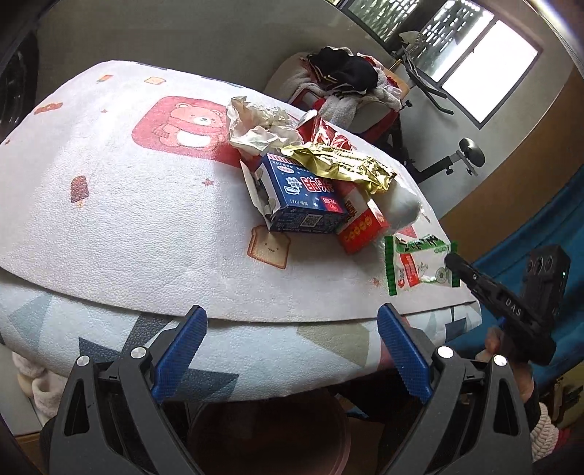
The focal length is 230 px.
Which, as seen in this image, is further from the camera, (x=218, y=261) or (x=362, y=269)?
(x=362, y=269)

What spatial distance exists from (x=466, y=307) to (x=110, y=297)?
0.578 metres

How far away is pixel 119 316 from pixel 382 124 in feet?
4.433

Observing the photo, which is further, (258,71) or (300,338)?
(258,71)

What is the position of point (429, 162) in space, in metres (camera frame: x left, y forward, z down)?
(-1.006, 1.323, -0.578)

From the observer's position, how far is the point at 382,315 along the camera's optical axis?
0.359 feet

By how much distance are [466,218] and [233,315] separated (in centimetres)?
113.1

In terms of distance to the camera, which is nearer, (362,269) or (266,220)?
(266,220)

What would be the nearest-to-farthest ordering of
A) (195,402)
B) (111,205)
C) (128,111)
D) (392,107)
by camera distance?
(195,402) < (111,205) < (128,111) < (392,107)

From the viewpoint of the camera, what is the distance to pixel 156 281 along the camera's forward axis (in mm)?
142

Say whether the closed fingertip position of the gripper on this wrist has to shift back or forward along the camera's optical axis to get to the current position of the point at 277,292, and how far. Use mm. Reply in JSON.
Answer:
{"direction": "forward", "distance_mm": 57}

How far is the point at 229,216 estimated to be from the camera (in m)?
0.208

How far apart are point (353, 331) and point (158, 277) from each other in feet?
0.599

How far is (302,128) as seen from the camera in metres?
0.310

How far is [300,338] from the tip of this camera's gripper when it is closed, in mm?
65

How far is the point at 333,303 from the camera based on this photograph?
20.9 cm

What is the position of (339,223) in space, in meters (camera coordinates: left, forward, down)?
(-0.055, 0.250, -0.022)

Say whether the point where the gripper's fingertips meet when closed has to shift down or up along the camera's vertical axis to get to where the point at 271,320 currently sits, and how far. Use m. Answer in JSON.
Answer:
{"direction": "down", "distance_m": 0.027}

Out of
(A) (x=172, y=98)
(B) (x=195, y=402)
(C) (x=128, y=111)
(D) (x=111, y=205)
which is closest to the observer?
(B) (x=195, y=402)

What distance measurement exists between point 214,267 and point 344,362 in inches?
5.69

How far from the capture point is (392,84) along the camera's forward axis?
0.903 metres

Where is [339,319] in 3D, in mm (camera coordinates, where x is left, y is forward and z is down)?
(-47, 201, 73)

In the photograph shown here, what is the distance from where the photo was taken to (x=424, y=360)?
6.7 cm

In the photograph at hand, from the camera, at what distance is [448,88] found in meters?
1.137

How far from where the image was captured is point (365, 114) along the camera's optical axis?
95.5cm

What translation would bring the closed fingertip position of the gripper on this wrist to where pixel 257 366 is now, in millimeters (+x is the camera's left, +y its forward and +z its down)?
(24, 17, 57)

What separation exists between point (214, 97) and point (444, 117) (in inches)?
64.04
